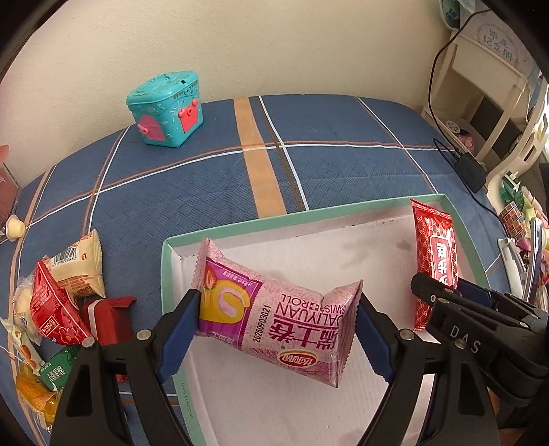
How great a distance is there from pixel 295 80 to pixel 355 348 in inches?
16.35

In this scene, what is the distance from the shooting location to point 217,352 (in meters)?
0.130

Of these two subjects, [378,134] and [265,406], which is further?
[378,134]

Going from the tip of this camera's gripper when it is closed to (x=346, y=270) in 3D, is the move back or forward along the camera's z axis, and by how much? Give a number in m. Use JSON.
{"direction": "forward", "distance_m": 0.034}

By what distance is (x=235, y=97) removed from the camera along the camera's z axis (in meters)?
0.317

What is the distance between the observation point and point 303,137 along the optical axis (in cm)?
24.2

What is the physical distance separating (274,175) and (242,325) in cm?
15.3

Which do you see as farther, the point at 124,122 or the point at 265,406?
the point at 124,122

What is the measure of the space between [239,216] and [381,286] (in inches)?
5.41

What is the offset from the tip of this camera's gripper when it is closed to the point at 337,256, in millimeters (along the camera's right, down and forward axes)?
(54, -17, 40)

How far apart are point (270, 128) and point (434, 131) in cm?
37.3

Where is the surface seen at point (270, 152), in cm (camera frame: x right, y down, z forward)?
(-0.4, -9.3, 22.2)

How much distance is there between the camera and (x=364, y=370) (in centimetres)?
12.6

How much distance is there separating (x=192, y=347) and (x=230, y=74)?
390 millimetres

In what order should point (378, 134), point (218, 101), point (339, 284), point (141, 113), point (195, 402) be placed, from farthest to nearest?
point (218, 101) > point (378, 134) > point (141, 113) > point (339, 284) > point (195, 402)

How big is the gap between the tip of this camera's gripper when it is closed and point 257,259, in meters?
0.040

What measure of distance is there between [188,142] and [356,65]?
0.359 meters

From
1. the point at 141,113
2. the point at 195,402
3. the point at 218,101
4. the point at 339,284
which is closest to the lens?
the point at 195,402

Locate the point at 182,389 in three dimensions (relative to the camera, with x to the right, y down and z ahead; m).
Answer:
(-0.057, 0.096, 0.097)

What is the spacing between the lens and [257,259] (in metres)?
0.165

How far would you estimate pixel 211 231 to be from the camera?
5.75 inches

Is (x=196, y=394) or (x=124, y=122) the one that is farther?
(x=124, y=122)

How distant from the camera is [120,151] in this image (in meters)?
0.229

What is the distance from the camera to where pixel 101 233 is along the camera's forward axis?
0.167m

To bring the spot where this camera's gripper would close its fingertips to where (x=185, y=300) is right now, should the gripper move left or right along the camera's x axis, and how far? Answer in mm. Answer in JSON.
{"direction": "left", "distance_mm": 43}

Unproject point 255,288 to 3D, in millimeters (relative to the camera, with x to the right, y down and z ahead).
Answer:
(-9, 25, 98)

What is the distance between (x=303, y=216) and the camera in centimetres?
15.9
